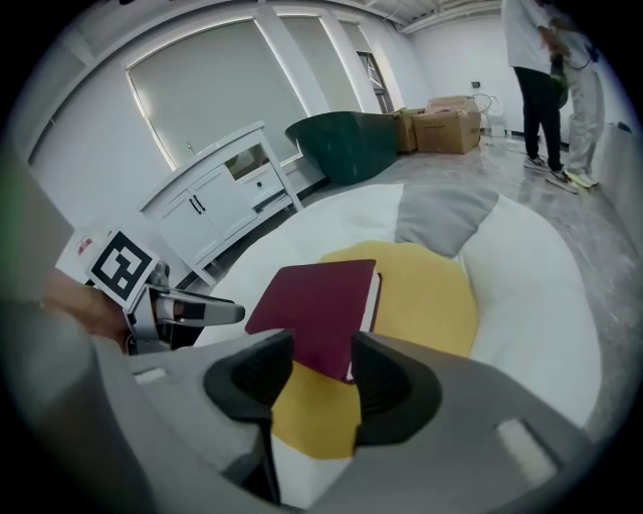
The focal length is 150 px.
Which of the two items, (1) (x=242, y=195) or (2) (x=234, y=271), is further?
(1) (x=242, y=195)

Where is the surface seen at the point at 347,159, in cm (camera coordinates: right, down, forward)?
(19.6, -80.1, 106.2)

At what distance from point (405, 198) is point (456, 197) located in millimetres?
141

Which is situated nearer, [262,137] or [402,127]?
[262,137]

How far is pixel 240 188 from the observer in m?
0.863

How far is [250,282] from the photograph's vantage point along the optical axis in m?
0.412

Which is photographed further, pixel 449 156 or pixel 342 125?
pixel 449 156

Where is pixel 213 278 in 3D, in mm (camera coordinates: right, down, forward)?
(-833, 136, 1022)

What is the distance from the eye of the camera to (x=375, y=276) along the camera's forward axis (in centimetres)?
19.7

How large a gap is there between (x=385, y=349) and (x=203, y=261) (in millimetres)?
1191

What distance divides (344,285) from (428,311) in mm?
116

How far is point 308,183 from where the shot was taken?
1489mm

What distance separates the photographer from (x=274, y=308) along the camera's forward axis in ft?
0.786

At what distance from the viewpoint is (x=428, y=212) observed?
0.305 metres

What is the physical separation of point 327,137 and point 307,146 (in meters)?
0.194

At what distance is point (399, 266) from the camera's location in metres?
0.241

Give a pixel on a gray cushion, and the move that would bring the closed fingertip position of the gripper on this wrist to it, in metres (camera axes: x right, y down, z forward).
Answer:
[442,217], offset (0.270, -0.148, 0.169)

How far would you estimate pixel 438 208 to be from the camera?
0.294m
